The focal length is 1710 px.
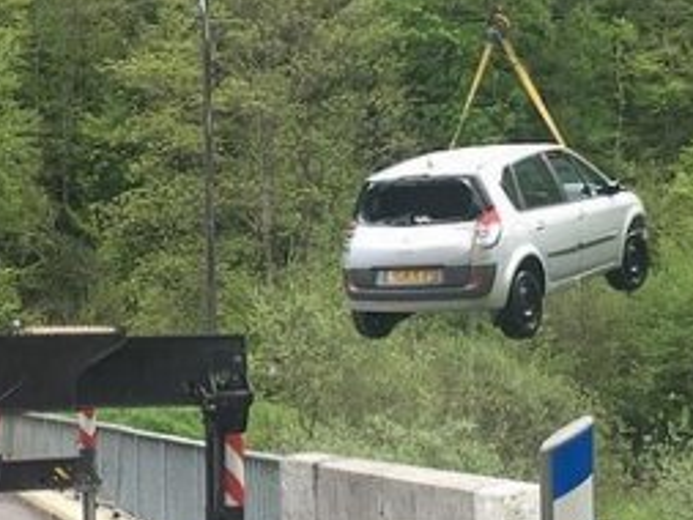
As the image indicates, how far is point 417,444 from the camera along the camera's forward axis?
26.7 m

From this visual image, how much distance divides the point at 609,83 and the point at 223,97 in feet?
31.9

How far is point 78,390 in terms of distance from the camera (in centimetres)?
1104

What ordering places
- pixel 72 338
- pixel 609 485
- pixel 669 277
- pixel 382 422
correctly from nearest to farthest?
pixel 72 338
pixel 382 422
pixel 609 485
pixel 669 277

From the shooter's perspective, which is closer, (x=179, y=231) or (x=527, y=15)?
(x=527, y=15)

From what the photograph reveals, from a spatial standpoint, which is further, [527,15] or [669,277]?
[669,277]

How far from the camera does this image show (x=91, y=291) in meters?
56.7

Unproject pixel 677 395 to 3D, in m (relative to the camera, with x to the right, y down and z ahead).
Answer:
(7.41, 3.04, 39.69)

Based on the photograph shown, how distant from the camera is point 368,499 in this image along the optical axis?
9.98m

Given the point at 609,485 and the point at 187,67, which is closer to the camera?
the point at 609,485

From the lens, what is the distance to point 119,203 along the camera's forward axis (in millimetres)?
51261

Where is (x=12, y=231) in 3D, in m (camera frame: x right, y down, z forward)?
(-11.21, -0.96, 56.81)

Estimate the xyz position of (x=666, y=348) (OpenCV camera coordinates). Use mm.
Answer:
(7137, 1983, 39474)

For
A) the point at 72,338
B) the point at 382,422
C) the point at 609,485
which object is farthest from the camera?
the point at 609,485

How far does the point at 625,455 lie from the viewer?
117 ft

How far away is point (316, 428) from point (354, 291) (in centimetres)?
1819

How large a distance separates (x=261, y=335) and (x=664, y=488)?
713 inches

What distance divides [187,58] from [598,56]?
13326 millimetres

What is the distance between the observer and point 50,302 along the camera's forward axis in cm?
5865

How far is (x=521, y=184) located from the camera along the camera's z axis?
1191 cm

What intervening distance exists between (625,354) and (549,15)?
33.6 ft

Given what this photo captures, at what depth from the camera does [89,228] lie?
58244mm

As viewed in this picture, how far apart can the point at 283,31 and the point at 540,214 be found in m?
25.5
